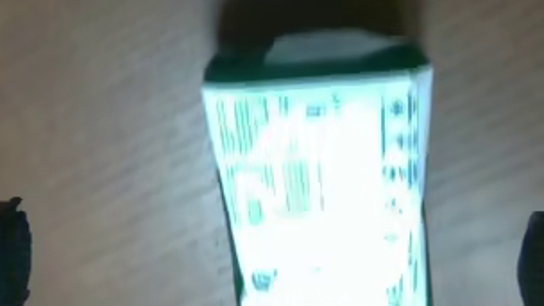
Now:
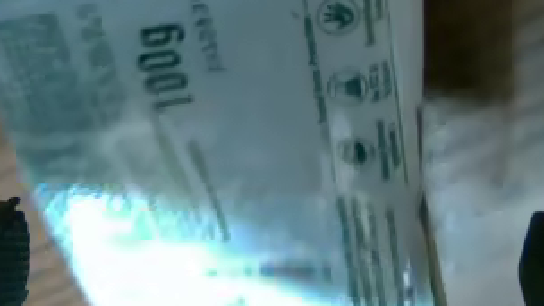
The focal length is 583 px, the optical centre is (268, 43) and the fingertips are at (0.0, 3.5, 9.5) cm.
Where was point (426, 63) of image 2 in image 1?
[432, 134]
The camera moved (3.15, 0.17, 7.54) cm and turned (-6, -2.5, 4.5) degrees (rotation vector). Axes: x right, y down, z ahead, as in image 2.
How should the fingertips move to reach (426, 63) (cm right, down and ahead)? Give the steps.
Match in image 1: (432, 134)
Lens distortion: small, but the shift is too small to rely on once the turn is undone
Estimated depth ~ 9.7 cm
Right of the camera = (x - centre x) * depth / focal length = (426 - 268) * 9.7 / 583 = 2.6 cm
Down from the camera = (y - centre y) * depth / focal length = (63 - 43) * 9.7 / 583 = 0.3 cm
Offset = (right, down, depth) - fingertips = (2.6, 0.3, 9.7) - (0.0, 3.5, 9.5) = (2.6, -3.2, 0.2) cm
Between the fingers? no
